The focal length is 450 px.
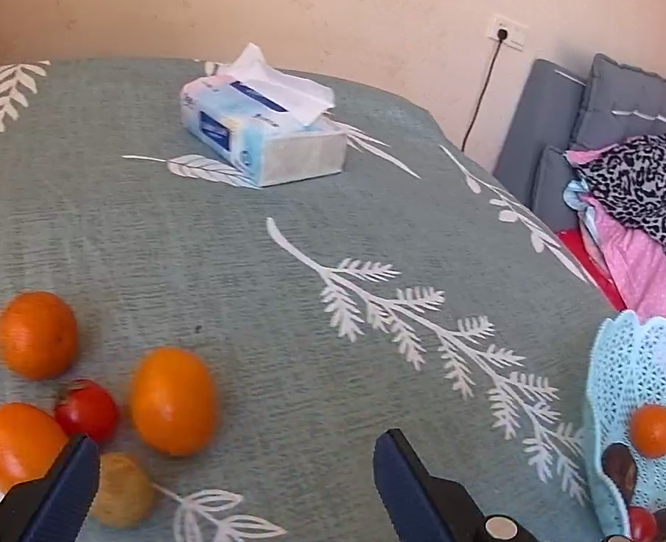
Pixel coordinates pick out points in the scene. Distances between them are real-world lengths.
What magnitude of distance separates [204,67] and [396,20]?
895 mm

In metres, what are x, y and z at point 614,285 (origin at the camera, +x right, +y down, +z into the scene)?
(0.903, 0.017, 1.238)

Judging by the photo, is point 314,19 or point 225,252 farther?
point 314,19

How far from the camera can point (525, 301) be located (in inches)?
13.09

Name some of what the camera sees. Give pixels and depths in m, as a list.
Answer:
- small tomato [87, 411]: 0.144 m
- table [388, 244]: 0.331 m

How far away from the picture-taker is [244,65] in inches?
15.03

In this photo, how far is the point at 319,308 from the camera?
0.26 meters

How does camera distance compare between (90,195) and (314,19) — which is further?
(314,19)

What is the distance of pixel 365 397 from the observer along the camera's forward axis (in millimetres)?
219

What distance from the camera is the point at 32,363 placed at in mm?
152

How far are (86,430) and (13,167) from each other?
0.24 m

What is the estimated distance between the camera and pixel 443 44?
124.0 cm

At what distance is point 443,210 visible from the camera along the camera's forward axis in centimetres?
40.0

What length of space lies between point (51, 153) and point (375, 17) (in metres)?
1.07

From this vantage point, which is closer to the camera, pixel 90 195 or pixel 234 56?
pixel 90 195

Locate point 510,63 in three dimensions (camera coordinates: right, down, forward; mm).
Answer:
(638, -710, 1369)

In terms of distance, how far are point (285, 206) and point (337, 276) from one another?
72mm

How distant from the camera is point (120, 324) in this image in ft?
0.67
